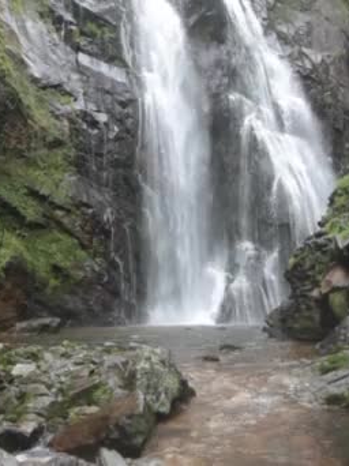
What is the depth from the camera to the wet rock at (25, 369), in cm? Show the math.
Edges: (11, 369), (36, 369)
Real size across the line of sight ≈ 35.6 cm
Apparent size = 36 - 11 = 25 px
Focal length ≈ 560 px
Depth = focal length × real size / apparent size = 560 × 35.6 / 25 = 797.4 cm
